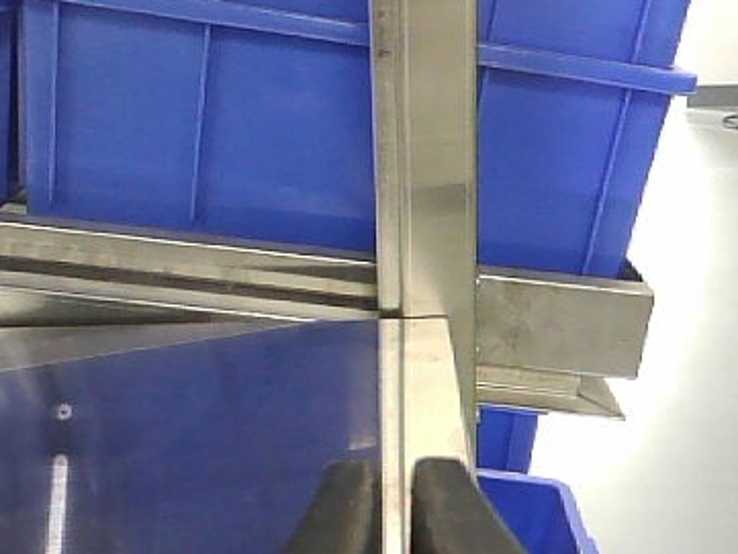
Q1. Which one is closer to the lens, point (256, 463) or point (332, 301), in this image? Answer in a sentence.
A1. Of the two, point (256, 463) and point (332, 301), the one nearest the camera is point (256, 463).

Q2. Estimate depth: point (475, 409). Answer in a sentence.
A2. The depth of point (475, 409) is 67.8 cm.

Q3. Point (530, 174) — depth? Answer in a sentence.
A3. Point (530, 174) has a depth from the camera of 72.6 cm.

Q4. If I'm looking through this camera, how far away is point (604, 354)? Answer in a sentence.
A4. Seen from the camera, point (604, 354) lies at a depth of 72.4 cm.

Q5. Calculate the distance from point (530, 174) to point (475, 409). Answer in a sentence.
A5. The distance of point (530, 174) from point (475, 409) is about 17.6 cm.

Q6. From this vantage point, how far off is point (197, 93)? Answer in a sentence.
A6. From the viewpoint of this photo, point (197, 93) is 70.4 cm away.

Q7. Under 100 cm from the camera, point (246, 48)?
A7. Yes.

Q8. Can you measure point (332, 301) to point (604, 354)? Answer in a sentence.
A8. A string stretched from point (332, 301) to point (604, 354) would measure 20.0 cm.

